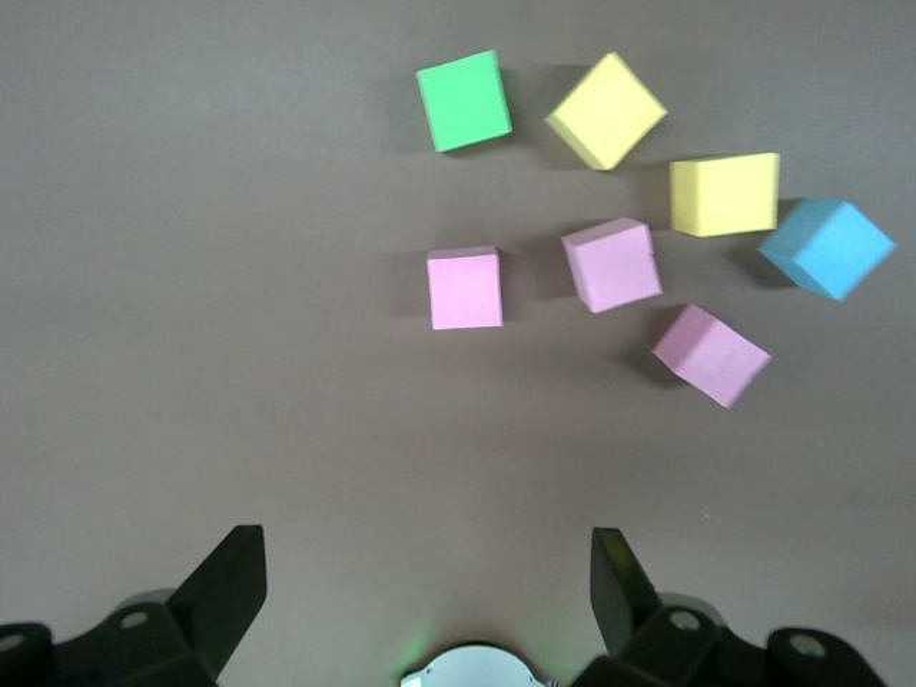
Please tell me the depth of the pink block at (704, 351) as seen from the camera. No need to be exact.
~49 centimeters

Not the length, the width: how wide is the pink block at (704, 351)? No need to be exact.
~6 centimeters

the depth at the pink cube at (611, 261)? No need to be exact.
~47 centimeters

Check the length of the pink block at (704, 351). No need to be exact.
~9 centimeters

